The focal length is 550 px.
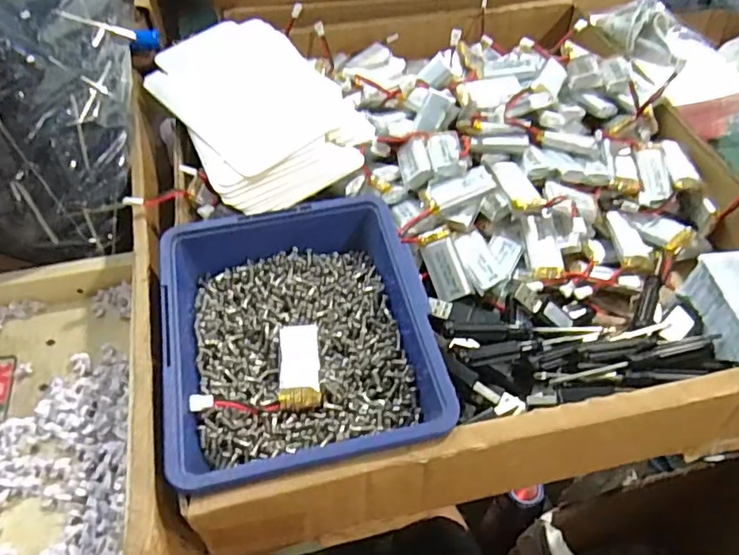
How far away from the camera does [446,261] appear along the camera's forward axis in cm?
32.2

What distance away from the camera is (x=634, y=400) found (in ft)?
0.792

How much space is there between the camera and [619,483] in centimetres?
66.2

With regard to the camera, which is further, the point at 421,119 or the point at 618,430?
the point at 421,119

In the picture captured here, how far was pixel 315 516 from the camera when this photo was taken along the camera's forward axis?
24.0 cm

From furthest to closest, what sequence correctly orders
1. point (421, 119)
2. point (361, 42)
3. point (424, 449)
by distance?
point (361, 42)
point (421, 119)
point (424, 449)

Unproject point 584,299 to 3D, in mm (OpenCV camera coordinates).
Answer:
(126, 13, 324)

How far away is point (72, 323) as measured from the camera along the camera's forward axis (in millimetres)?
325

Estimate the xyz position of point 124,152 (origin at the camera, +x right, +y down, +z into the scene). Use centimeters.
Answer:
(-15.0, -7.6, 33.9)

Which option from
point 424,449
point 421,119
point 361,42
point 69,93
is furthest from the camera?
point 361,42

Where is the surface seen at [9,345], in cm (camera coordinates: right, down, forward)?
(-20.5, 3.9, 31.6)

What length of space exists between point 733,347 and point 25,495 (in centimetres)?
36.5

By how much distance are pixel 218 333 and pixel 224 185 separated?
0.089 metres

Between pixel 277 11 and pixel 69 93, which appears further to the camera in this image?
pixel 277 11

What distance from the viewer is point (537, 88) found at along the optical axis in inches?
14.33

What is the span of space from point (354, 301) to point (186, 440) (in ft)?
0.353

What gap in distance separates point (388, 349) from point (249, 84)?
0.232 m

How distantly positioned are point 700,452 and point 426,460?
0.158 metres

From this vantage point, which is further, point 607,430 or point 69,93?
point 69,93

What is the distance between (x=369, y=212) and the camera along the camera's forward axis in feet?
1.018

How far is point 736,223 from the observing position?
1.134ft

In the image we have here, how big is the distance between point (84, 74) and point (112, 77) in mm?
20

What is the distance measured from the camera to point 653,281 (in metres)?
0.342
